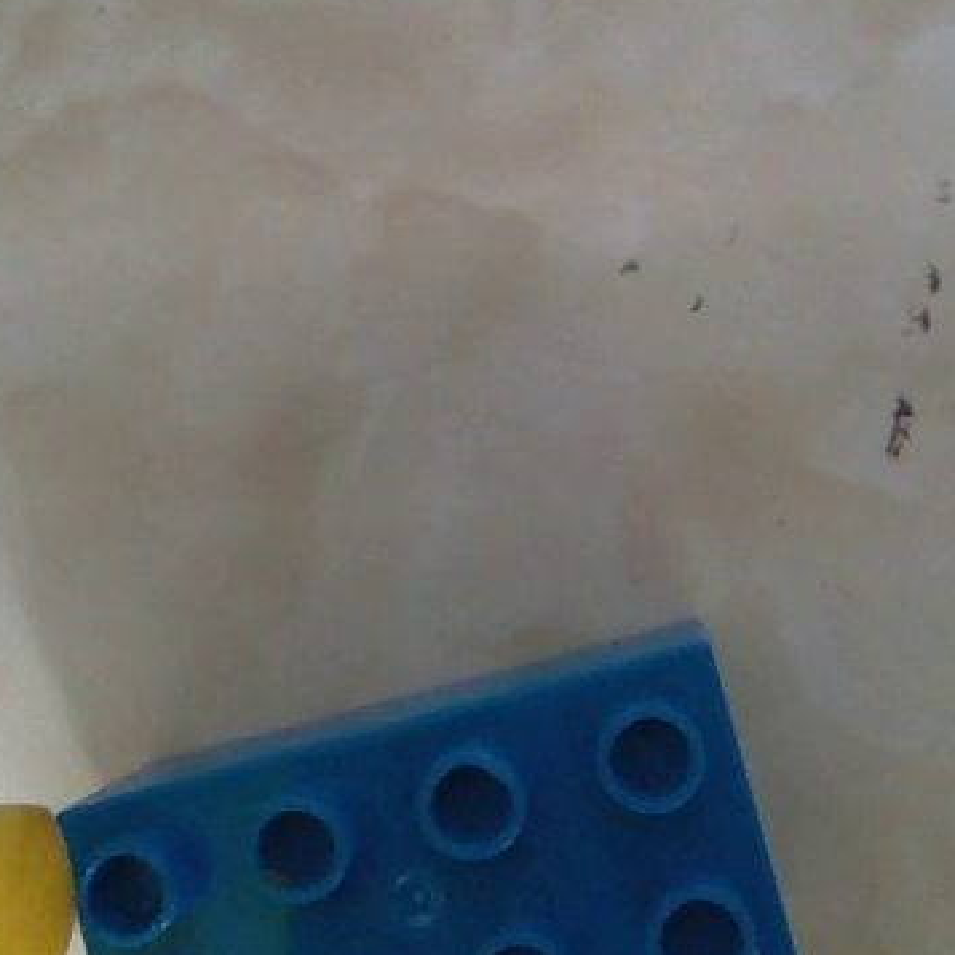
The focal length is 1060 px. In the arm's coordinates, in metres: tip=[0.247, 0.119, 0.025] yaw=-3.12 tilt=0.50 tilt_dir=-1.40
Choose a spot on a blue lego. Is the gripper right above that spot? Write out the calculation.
Blue lego: at (517, 860)
Going straight down, the gripper lands at: (588, 861)
Error right in the picture ≈ -0.006 m
Error up in the picture ≈ 0.000 m
Picture right, in the arm's axes = (cos(yaw), sin(yaw)) = (cos(-3.12), sin(-3.12)) = (-1.000, -0.022)
Picture up, in the arm's axes = (-sin(yaw), cos(yaw)) = (0.022, -1.000)
Move = error right × picture right + error up × picture up = -0.006 × (-1.000, -0.022) + 0.000 × (0.022, -1.000) = (0.006, 0.000) m
New position = tip + move = (0.247, 0.119) + (0.006, 0.000) = (0.253, 0.119) m
Length of the move = √(0.006² + 0.000²) = 0.006 m
Lined up (within 0.02 m)? 0.006 < 0.02, so yes
